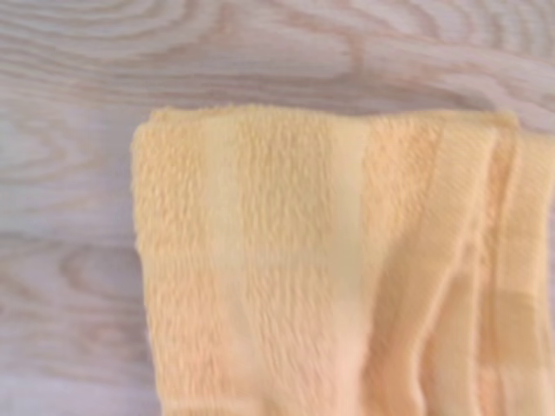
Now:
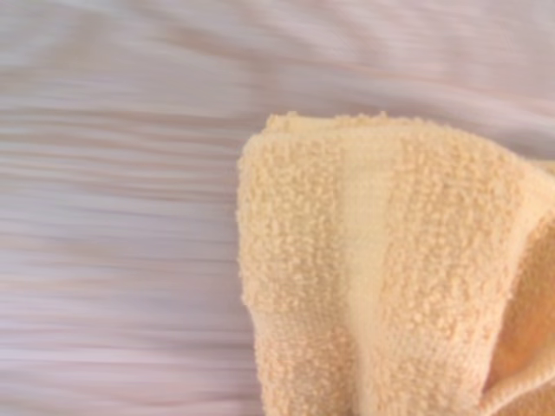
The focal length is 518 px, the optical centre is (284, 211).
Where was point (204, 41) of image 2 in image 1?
[321, 24]
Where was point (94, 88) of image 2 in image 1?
[245, 61]
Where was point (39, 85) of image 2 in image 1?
[207, 60]
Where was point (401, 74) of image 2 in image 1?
[466, 44]
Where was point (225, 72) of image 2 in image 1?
[336, 47]
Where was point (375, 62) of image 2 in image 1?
[447, 36]
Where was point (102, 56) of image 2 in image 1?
[250, 38]
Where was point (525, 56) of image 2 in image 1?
out of view
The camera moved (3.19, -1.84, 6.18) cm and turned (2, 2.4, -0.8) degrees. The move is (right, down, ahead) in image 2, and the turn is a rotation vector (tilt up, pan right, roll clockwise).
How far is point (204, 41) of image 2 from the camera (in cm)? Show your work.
In image 1: (321, 24)
Lens distortion: small
Corrected for the turn = (321, 24) rotated by (-2, -2.4, 0.8) degrees = (301, 45)
Parallax in x = 301 - 204 = 97 px
Pixels from centre = 301 - 284 = 17 px
Depth = (focal length * move right - pixels from centre * move ahead) / parallax = (518 * 3.19 - 17 * 6.18) / 97 = (1652.42 - 105.06) / 97 = 1547.36 / 97 = 16.0 cm
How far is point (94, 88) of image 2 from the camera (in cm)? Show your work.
In image 1: (245, 61)
Lens distortion: small
Corrected for the turn = (245, 61) rotated by (-2, -2.4, 0.8) degrees = (226, 79)
Parallax in x = 226 - 94 = 132 px
Pixels from centre = 226 - 284 = -58 px
Depth = (focal length * move right - pixels from centre * move ahead) / parallax = (518 * 3.19 - (-58) * 6.18) / 132 = (1652.42 - (-358.44)) / 132 = 2010.86 / 132 = 15.2 cm
